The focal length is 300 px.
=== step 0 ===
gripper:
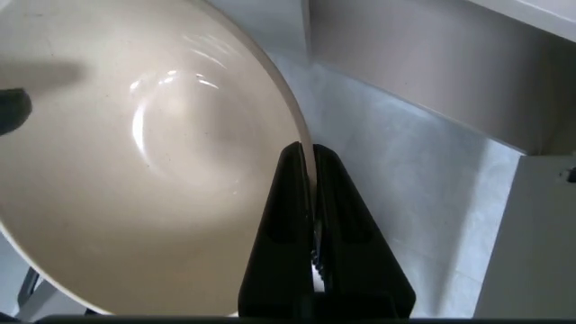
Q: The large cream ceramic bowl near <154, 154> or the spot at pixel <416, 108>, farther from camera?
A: Looks like the spot at pixel <416, 108>.
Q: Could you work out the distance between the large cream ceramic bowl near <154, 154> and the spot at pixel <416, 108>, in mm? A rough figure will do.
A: Roughly 545mm in a straight line.
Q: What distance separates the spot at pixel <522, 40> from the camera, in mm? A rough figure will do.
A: Approximately 440mm.
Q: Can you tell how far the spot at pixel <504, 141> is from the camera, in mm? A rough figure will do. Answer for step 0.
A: That's 450mm.
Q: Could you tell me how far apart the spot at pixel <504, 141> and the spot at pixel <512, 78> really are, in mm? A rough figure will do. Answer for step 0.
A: 97mm or so.
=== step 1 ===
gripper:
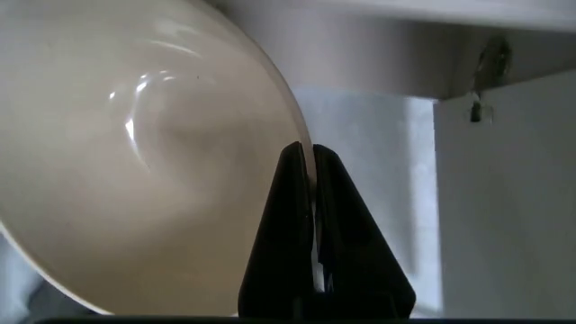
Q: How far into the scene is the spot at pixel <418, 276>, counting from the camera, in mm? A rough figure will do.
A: Looks like 624mm.
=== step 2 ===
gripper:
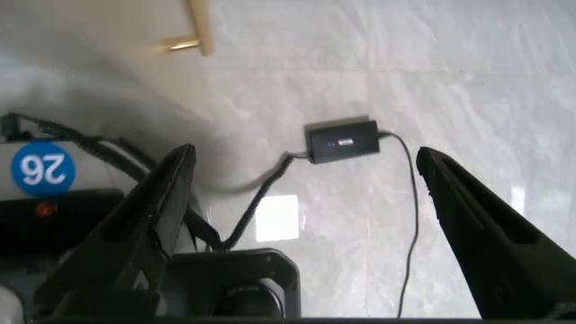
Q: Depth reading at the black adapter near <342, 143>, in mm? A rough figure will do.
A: Roughly 817mm from the viewpoint.
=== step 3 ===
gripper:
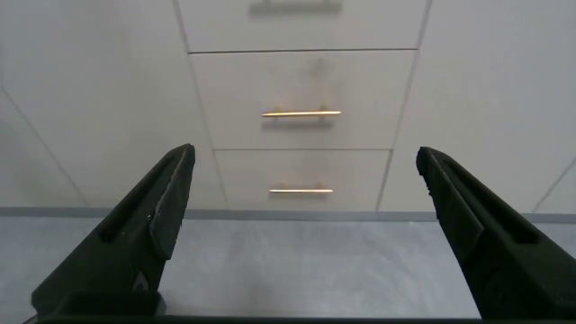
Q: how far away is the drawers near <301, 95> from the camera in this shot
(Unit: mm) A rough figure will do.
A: 588mm or so.
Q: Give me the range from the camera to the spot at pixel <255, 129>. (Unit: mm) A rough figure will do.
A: 652mm, roughly.
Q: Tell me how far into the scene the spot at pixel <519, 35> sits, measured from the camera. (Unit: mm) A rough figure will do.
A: The camera is 493mm from the spot at pixel <519, 35>.
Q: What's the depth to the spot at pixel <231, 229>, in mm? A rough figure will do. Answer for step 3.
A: Its depth is about 859mm.
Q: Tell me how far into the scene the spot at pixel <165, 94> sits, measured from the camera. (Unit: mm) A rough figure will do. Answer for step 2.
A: Maybe 767mm.
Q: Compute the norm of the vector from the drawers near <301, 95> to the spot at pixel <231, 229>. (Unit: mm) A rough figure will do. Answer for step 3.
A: 470mm or so.
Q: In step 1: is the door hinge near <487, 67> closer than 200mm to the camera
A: nope
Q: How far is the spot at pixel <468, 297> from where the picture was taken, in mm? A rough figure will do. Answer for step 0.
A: Roughly 600mm from the viewpoint.
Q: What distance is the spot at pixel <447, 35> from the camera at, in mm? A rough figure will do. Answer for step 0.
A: It's about 456mm away.
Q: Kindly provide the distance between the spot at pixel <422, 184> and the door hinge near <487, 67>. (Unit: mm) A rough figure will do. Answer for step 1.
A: Just about 317mm.
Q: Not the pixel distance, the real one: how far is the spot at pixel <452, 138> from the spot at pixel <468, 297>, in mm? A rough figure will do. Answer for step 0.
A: Looks like 331mm.
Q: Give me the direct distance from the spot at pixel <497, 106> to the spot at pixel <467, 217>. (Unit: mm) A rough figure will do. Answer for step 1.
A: The distance is about 149mm.
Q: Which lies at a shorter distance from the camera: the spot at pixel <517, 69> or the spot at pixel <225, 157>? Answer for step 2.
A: The spot at pixel <225, 157> is the nearer one.
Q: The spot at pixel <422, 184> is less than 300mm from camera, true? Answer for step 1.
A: nope
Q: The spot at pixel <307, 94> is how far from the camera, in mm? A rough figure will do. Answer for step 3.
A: The camera is 586mm from the spot at pixel <307, 94>.
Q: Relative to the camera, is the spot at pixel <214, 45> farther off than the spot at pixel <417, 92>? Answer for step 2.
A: nope
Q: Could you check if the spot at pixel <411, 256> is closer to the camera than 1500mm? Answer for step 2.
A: yep
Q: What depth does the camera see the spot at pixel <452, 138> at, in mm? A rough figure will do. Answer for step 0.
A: It's 585mm away.
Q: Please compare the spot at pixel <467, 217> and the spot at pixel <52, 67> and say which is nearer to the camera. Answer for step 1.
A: The spot at pixel <52, 67> is closer.
